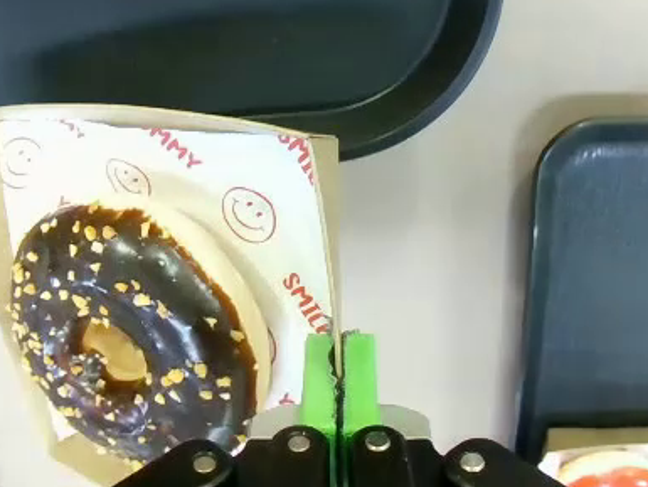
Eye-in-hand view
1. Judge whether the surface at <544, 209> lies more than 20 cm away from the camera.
yep
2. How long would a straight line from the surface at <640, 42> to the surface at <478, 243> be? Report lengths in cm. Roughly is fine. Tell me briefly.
The real-world distance between the surface at <640, 42> and the surface at <478, 243> is approximately 14 cm.
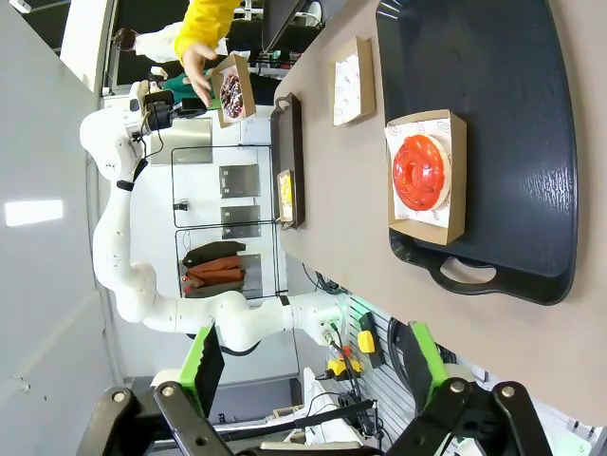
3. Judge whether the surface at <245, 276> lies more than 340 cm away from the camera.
yep
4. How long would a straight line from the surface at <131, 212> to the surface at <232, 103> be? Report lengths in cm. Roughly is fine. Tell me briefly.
The real-world distance between the surface at <131, 212> and the surface at <232, 103> is approximately 399 cm.
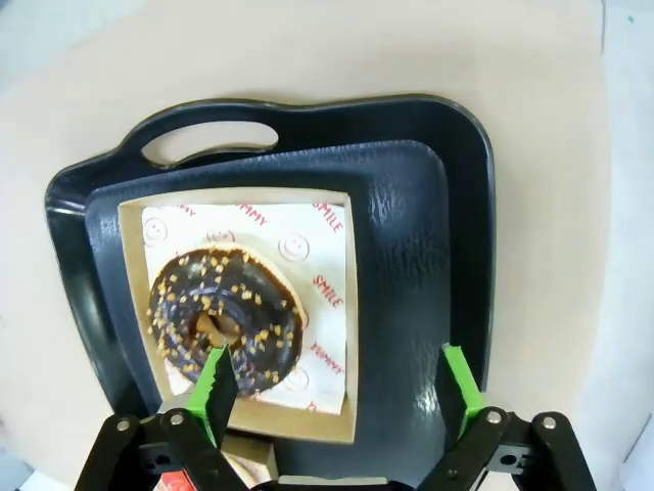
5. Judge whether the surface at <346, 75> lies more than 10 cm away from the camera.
yep
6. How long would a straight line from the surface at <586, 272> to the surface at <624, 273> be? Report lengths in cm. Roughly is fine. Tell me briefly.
The real-world distance between the surface at <586, 272> and the surface at <624, 273> is approximately 3 cm.
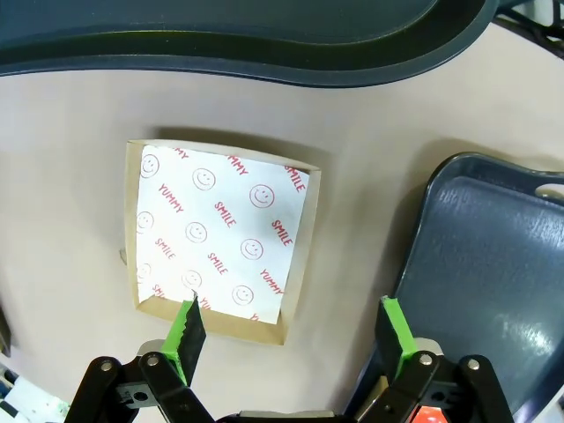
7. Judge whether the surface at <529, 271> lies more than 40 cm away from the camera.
nope
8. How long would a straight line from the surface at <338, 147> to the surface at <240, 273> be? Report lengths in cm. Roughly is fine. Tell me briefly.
The real-world distance between the surface at <338, 147> and the surface at <240, 273> is approximately 13 cm.
